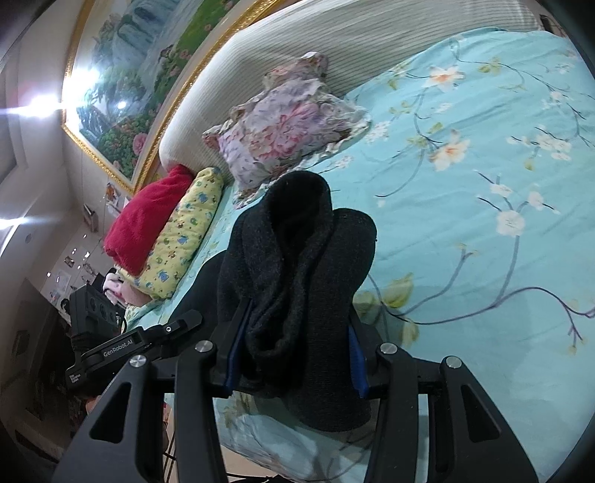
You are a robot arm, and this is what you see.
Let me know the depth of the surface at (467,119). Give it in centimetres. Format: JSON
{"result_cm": 20.9}
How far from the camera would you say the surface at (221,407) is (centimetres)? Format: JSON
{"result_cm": 24.5}
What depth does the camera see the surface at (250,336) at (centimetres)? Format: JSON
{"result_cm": 9.3}
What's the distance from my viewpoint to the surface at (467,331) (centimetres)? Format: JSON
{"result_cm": 11.1}
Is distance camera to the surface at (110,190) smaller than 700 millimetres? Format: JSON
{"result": false}
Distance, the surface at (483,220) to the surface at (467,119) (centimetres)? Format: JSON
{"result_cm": 18.0}
